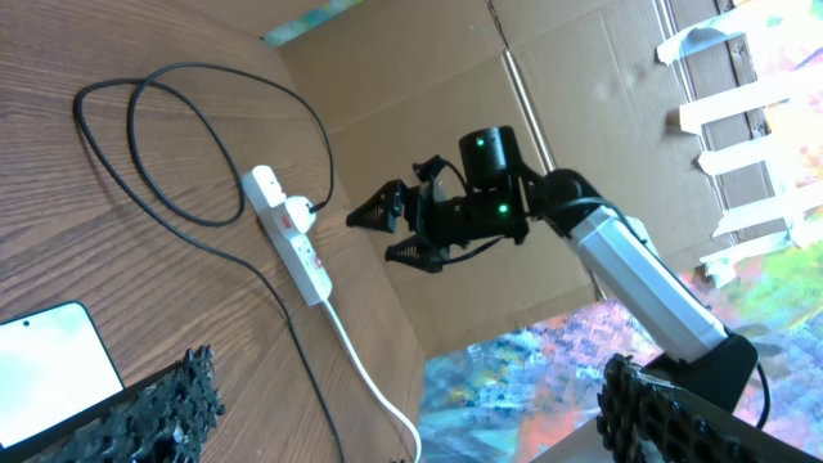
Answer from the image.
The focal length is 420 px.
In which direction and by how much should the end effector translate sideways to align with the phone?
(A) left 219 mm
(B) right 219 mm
A
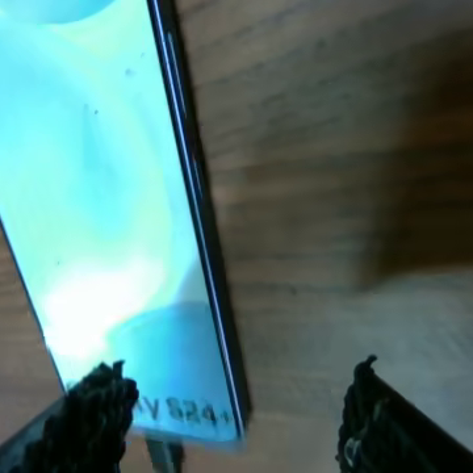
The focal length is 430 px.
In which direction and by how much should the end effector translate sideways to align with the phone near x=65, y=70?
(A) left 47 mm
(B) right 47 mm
A
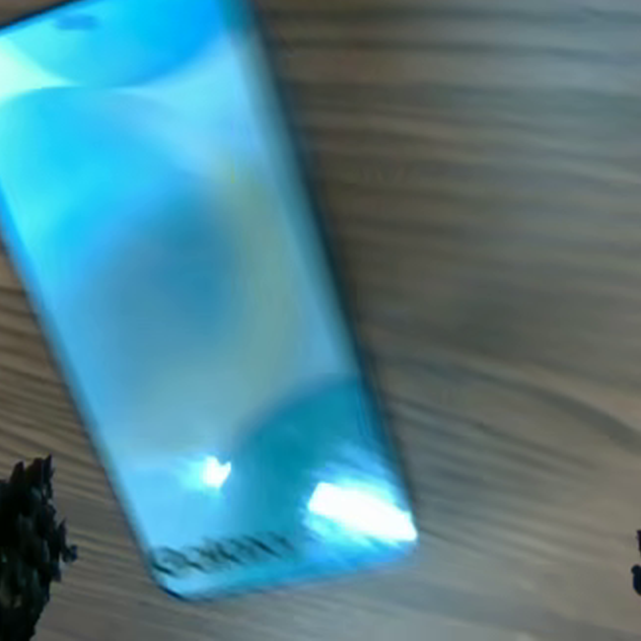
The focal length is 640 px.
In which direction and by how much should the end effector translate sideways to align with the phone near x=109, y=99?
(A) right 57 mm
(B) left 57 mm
B
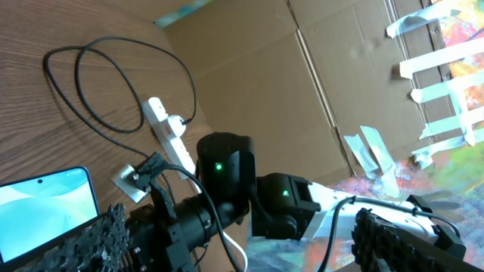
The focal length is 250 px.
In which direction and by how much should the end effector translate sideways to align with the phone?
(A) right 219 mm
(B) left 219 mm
B
